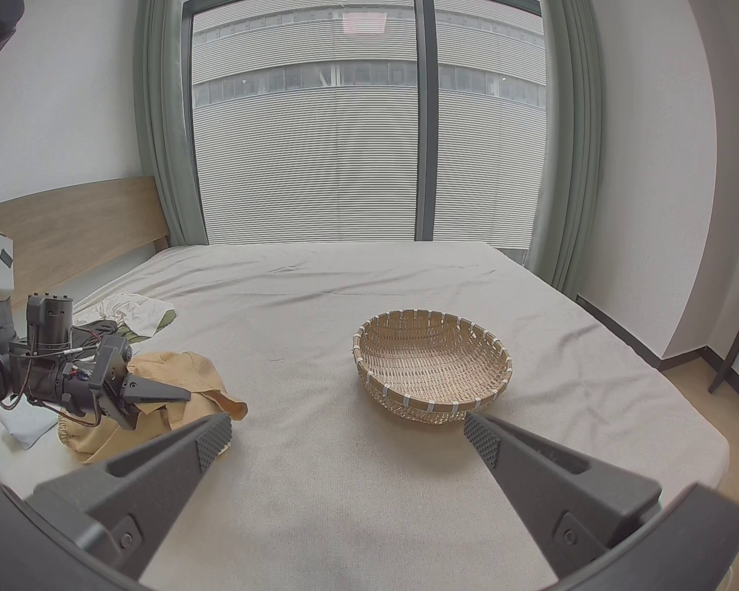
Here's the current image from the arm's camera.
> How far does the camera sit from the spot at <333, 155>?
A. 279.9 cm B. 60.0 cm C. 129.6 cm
C. 129.6 cm
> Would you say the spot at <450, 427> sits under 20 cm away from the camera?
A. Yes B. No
B. No
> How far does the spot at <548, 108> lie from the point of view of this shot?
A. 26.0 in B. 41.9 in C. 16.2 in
B. 41.9 in
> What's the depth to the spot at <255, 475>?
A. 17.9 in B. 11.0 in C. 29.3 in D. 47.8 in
B. 11.0 in
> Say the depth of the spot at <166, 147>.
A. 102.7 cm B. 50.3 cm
A. 102.7 cm
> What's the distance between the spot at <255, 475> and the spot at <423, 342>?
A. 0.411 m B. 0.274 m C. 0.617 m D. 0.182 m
A. 0.411 m
